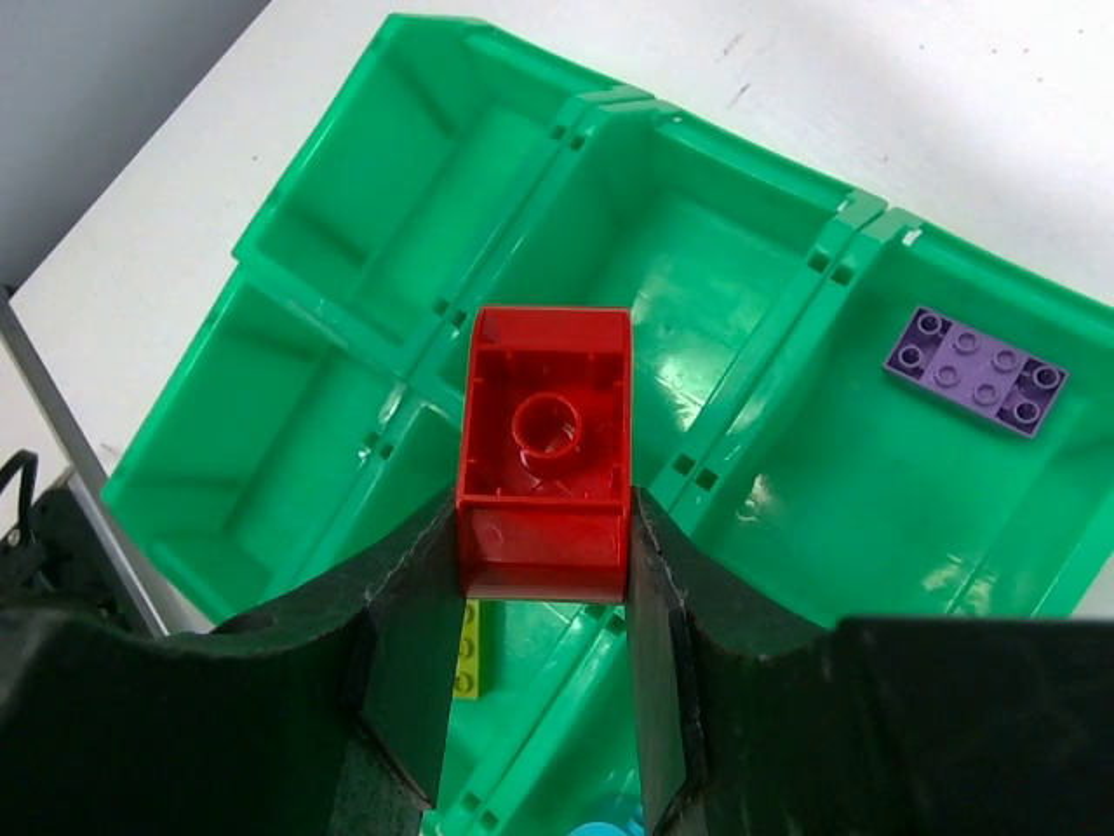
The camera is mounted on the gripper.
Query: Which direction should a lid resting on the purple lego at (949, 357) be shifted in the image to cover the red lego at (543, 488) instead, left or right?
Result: left
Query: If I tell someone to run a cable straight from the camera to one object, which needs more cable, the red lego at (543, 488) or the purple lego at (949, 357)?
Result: the purple lego
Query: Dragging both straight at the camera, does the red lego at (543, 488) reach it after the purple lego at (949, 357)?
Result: no
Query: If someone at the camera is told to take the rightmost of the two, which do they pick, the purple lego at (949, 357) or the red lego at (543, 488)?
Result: the purple lego
